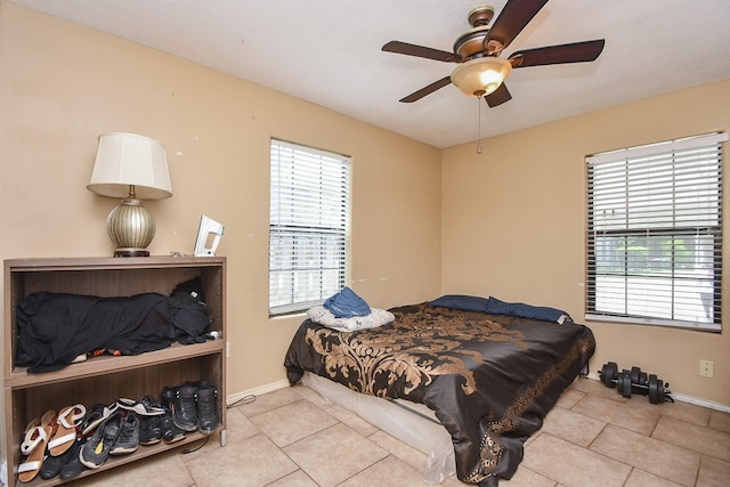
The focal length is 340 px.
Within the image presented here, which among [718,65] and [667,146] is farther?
[667,146]

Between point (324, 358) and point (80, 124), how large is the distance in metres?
2.09

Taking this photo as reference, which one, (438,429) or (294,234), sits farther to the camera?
(294,234)

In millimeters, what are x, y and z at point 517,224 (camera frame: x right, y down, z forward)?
(1645, -209, 3668)

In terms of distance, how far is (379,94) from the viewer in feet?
9.27

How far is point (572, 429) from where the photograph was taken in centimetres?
218

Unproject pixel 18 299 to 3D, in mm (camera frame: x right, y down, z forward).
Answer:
(-1641, 265, 1609)

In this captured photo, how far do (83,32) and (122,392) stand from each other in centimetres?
214

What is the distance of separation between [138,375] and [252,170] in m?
1.59

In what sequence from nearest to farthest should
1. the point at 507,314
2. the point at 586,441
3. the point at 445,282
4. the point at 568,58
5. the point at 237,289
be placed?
1. the point at 568,58
2. the point at 586,441
3. the point at 237,289
4. the point at 507,314
5. the point at 445,282

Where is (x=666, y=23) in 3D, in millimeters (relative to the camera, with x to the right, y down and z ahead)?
(1700, -1241, 1914)

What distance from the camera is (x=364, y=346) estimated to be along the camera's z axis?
224cm

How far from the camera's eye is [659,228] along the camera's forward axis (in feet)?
9.36

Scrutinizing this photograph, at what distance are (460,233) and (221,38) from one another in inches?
124

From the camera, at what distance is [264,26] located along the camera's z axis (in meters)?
1.99

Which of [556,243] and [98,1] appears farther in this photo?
[556,243]

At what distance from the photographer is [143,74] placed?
7.09 feet

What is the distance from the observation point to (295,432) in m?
2.12

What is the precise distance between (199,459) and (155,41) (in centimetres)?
249

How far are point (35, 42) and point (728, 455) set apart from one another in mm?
4457

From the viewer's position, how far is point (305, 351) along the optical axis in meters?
2.67

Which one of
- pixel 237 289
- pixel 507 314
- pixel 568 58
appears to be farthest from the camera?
pixel 507 314

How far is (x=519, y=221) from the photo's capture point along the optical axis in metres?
3.65
